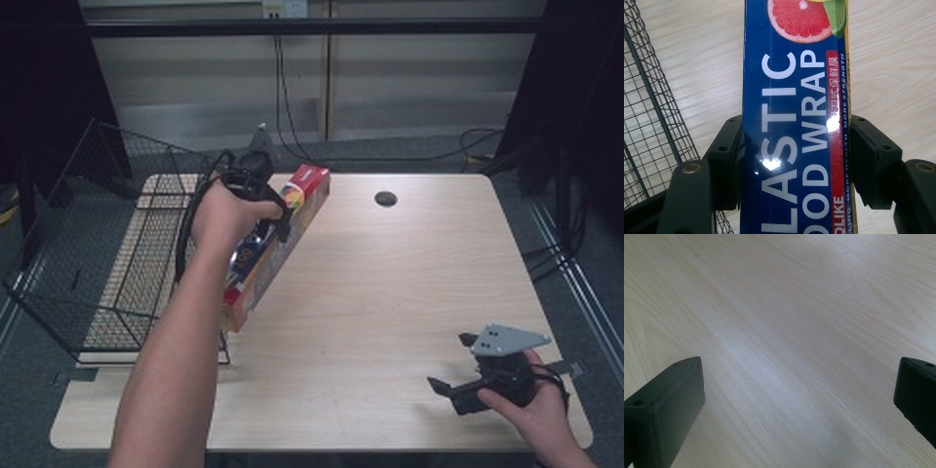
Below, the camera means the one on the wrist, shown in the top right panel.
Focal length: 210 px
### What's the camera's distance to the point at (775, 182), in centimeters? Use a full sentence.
The distance from the camera to the point at (775, 182) is 8.4 cm.

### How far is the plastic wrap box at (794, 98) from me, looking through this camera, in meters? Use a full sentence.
Relative to the camera, the plastic wrap box at (794, 98) sits at a depth of 0.089 m.

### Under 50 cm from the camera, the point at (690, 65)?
Yes

